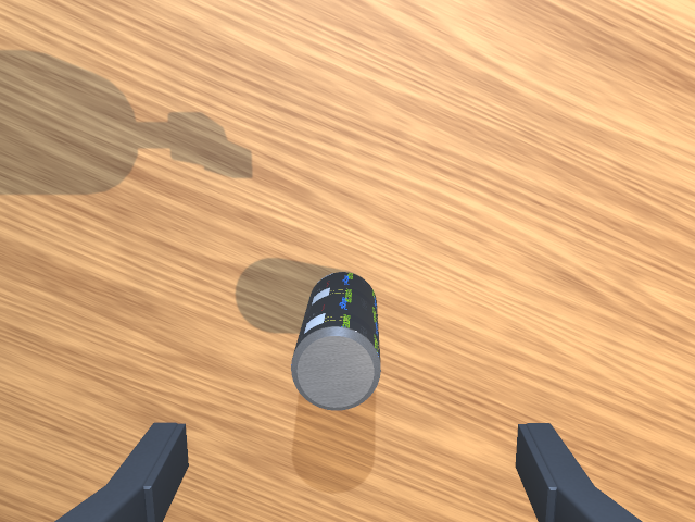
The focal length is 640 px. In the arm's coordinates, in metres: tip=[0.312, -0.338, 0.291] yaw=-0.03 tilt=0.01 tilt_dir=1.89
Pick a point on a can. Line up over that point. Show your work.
Can: pixel (338, 344)
Where the gripper would land: (359, 230)
Error right in the image ≈ -0.012 m
Error up in the image ≈ -0.041 m
Image right, in the arm's axes = (cos(yaw), sin(yaw)) = (cos(-0.03), sin(-0.03)) = (1.000, -0.030)
Image up, in the arm's axes = (-sin(yaw), cos(yaw)) = (0.030, 1.000)
Move = error right * image right + error up * image up = -0.012 * (1.000, -0.030) + (-0.041) * (0.030, 1.000) = (-0.013, -0.041) m
Goal = tip + move = (0.312, -0.338) + (-0.013, -0.041) = (0.299, -0.379) m
Distance to move = sqrt((-0.013)^2 + (-0.041)^2) = 0.043 m
Lined up before the move (within 0.02 m)? 0.043 >= 0.02, so no
